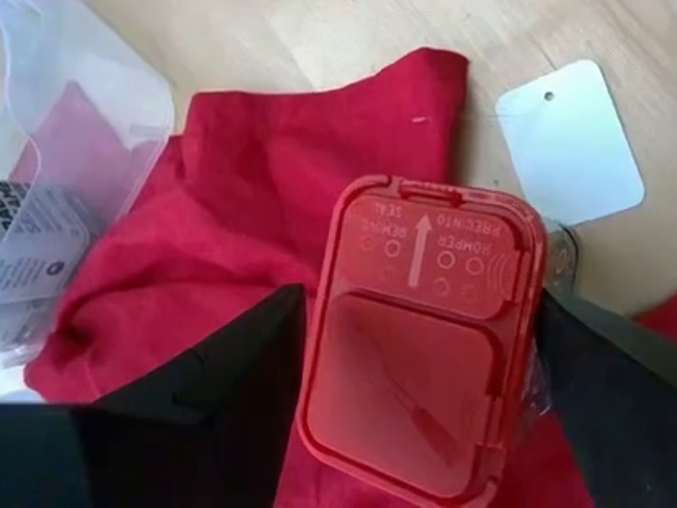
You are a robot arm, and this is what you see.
Right now, the small red tin at pixel (422, 335) is 6 mm from the gripper tips.
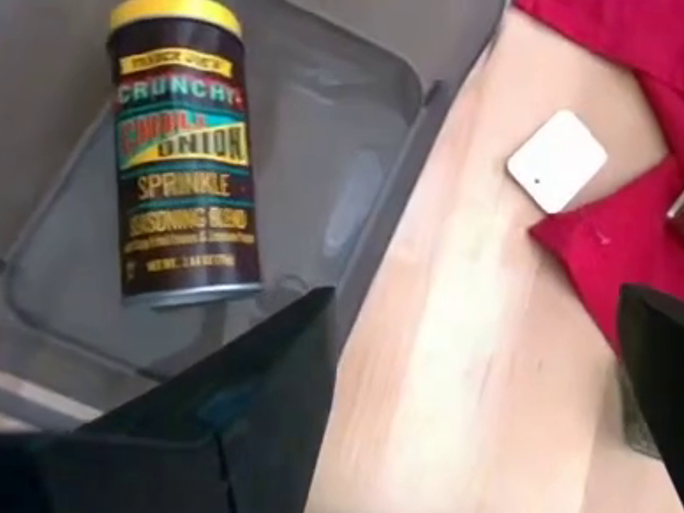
Right now, the yellow-labelled jar at pixel (180, 148) is 133 mm from the gripper tips.
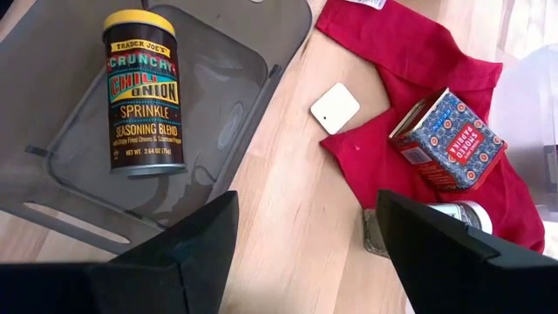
Right now, the grey tray at pixel (52, 96) is 227 mm from the gripper tips.
